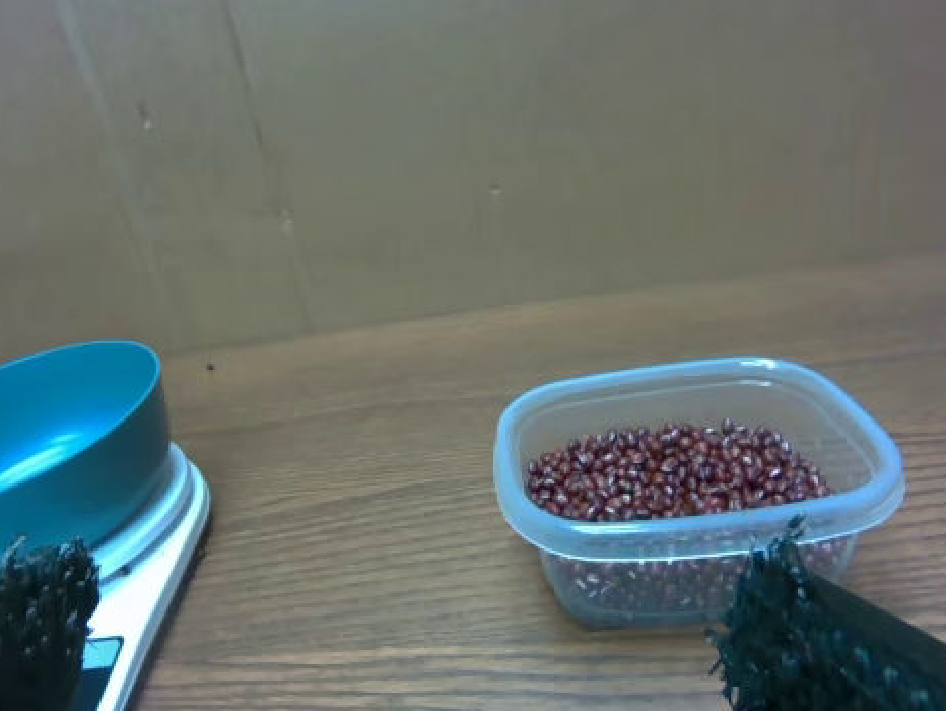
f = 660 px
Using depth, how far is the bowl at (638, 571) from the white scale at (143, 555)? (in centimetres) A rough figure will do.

Around 26 cm.

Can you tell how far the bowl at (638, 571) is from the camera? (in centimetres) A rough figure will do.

Around 25 cm.

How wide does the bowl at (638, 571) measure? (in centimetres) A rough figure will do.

Around 15 cm.

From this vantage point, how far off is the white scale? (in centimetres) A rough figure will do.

Around 36 cm.

